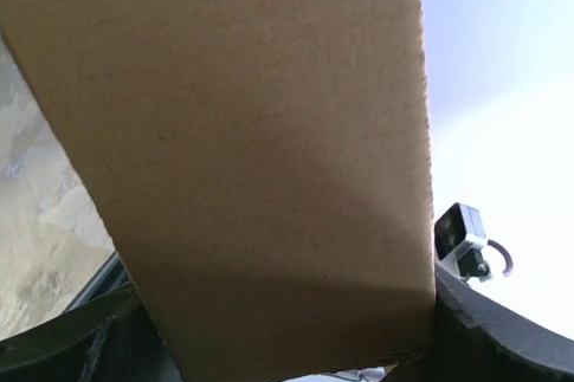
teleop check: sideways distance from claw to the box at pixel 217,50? I'd say 9 mm left.
